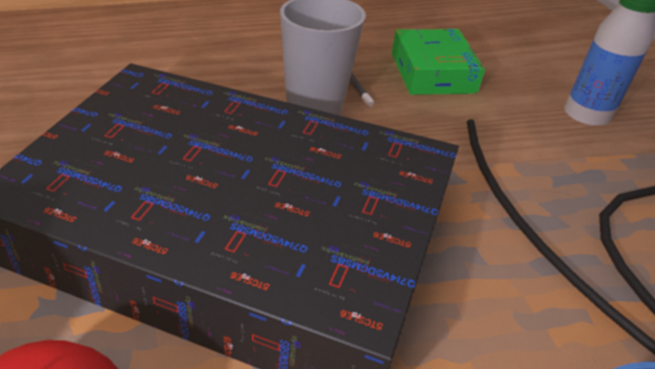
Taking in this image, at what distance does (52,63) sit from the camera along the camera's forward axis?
0.572 meters

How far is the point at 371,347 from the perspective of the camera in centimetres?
28.7

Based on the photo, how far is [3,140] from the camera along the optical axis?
472 mm

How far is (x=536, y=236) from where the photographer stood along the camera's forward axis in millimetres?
430

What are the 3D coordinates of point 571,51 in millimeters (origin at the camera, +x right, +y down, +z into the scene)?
(264, -144, 673)

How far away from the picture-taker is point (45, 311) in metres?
0.345

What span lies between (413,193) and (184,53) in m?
0.339

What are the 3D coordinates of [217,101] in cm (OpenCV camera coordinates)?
(-8.5, -6.4, 44.3)

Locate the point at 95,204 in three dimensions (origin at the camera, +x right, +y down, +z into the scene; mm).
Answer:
(-143, 12, 345)

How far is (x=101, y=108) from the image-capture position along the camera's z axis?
423 mm

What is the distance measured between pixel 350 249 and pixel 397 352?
0.071m

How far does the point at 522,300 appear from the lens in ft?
1.285

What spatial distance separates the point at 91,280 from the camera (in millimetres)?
336

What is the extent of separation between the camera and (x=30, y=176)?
0.358 metres
